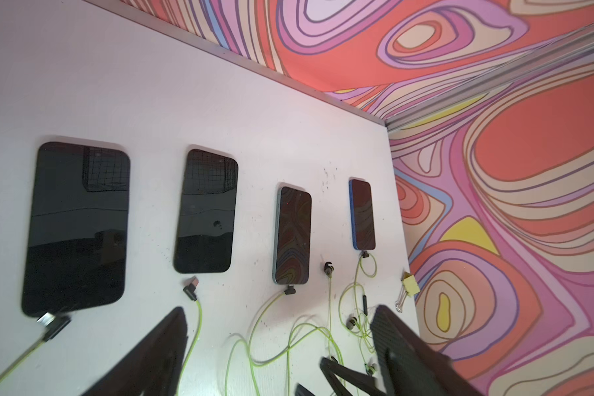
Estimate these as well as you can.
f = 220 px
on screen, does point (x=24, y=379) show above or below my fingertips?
below
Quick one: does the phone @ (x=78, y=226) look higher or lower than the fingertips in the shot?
higher
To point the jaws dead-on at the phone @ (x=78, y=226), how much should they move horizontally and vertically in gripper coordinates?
left by 0.191m / down by 0.032m
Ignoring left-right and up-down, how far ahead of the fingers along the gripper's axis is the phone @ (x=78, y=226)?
roughly 0.113m
